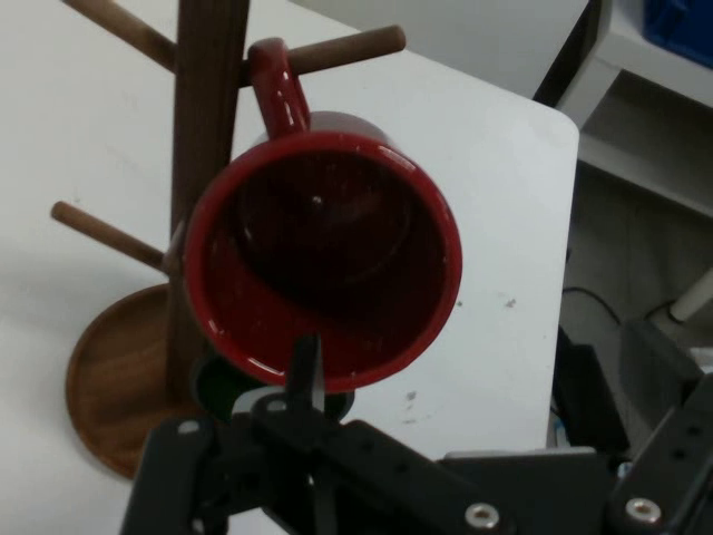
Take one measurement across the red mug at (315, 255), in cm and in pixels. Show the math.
Actual span ≈ 9.7 cm
Endpoints: (223, 172), (422, 352)
Span in the image = sqrt((422 - 223)^2 + (352 - 172)^2) = 268 px
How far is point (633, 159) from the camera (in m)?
1.30
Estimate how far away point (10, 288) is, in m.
0.46
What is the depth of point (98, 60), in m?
0.60
